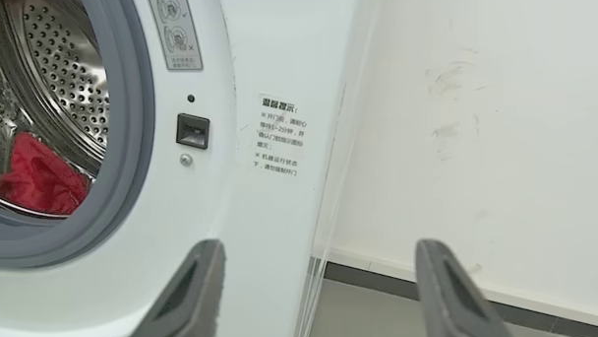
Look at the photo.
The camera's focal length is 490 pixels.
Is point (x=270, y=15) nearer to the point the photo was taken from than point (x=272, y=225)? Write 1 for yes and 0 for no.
1
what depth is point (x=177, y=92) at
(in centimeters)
~34.4 cm.
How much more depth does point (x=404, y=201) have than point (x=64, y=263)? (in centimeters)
~54.0 cm.
